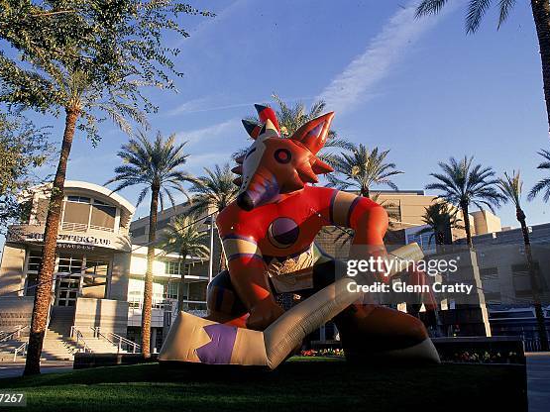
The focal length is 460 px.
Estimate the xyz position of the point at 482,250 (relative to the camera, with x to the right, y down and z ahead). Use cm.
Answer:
(1917, 408, 4259)

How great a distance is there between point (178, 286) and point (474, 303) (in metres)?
27.2

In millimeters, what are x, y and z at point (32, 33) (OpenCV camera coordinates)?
(-3620, -2579, 6942)

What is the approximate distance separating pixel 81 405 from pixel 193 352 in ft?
5.06

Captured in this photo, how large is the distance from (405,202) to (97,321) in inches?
1619

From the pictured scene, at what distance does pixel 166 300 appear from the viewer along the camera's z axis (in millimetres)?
39612

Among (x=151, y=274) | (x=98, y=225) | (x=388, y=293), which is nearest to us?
(x=388, y=293)

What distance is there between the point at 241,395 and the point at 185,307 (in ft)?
125

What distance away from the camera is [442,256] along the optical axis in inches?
517

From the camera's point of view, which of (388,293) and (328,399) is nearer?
(328,399)

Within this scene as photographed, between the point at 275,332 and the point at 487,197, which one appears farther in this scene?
the point at 487,197

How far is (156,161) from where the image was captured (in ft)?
73.8

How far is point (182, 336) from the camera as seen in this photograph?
19.5 ft

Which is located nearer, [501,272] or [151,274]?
[151,274]

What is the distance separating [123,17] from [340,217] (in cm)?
482

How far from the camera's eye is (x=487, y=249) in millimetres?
42023

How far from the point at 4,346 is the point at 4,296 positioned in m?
3.82

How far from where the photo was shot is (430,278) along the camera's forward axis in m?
7.74

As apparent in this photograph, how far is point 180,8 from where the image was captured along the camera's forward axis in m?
8.47

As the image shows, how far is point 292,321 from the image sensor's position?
596cm

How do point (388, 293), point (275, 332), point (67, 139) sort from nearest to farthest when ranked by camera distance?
1. point (275, 332)
2. point (388, 293)
3. point (67, 139)

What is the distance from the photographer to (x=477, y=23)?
1268 cm

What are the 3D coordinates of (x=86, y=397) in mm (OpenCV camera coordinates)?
(-2062, 2100, 5091)
